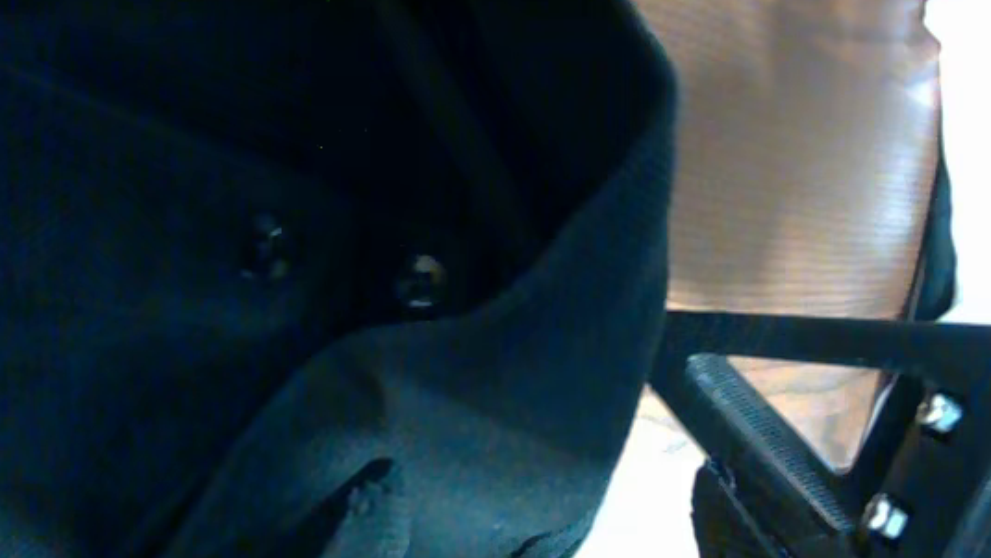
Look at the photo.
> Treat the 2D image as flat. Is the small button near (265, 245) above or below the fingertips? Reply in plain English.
The small button near (265, 245) appears above the fingertips in the 2D image.
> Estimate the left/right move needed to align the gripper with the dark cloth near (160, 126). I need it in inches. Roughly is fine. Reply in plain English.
The lateral move that lines the hand up with the dark cloth near (160, 126) is 3in left.
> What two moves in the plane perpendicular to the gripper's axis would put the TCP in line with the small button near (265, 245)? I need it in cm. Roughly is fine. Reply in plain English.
Aligning the claw with the small button near (265, 245) in the gripper frame takes 6cm left and 2cm up.
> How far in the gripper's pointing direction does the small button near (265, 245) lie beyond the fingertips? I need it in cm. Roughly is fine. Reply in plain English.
The along-axis distance from the fingertips to the small button near (265, 245) works out to 5cm.
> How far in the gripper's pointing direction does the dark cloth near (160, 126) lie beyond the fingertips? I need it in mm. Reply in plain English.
Counting only the direction the gripper points, the dark cloth near (160, 126) is ahead of the jaw tips by 48mm.
